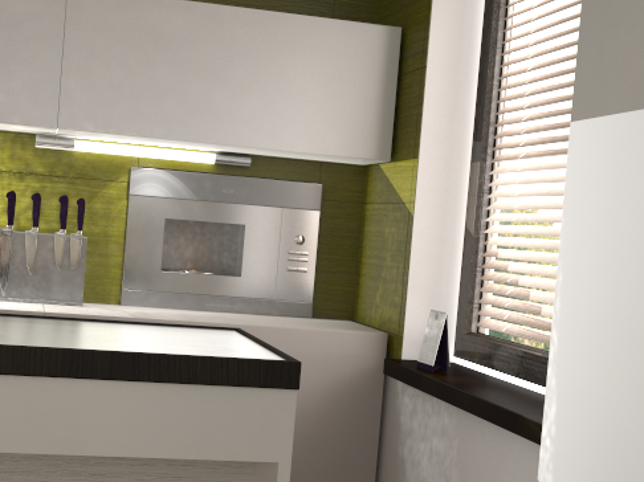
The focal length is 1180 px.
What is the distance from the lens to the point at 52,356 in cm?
211

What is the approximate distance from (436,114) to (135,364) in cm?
173

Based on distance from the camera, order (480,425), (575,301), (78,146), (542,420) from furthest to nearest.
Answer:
(78,146) → (480,425) → (542,420) → (575,301)

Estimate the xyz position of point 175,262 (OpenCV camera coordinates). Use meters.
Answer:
(-0.50, 0.07, 3.97)

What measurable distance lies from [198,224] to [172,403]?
1.86 meters

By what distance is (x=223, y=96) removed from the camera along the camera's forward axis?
3673 mm

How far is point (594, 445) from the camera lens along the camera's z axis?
7.06 feet

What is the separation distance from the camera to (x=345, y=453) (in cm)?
367

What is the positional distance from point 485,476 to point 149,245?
1545 millimetres

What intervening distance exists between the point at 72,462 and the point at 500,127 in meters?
1.77

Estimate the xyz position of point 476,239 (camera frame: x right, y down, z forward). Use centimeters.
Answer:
(46, -1, 353)

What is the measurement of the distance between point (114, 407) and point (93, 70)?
5.50 ft

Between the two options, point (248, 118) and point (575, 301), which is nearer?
point (575, 301)

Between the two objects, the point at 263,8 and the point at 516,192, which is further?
the point at 263,8

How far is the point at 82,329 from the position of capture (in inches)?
101

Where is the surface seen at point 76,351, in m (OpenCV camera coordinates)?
(-0.45, 0.20, 2.12)

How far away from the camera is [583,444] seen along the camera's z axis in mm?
2191

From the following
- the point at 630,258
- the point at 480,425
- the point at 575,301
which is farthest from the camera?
the point at 480,425

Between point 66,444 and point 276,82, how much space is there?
72.4 inches

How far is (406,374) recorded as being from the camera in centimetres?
338

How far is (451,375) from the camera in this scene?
10.7 feet

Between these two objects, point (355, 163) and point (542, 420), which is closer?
point (542, 420)

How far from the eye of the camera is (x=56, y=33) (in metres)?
3.54
